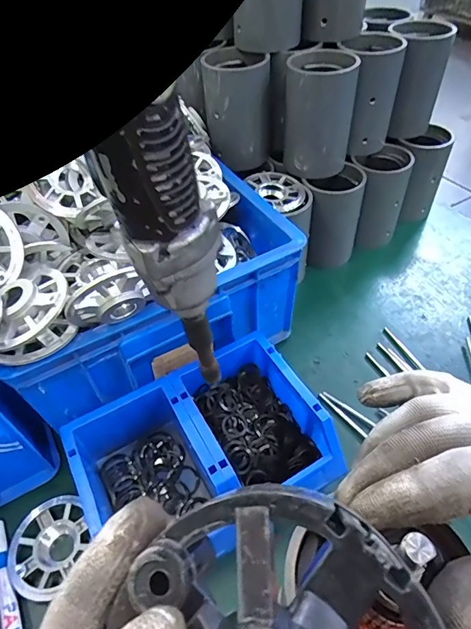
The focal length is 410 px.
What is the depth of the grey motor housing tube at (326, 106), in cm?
50.3
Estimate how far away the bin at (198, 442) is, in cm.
37.8
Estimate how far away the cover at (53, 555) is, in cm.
35.9
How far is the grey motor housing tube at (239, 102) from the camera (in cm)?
52.4
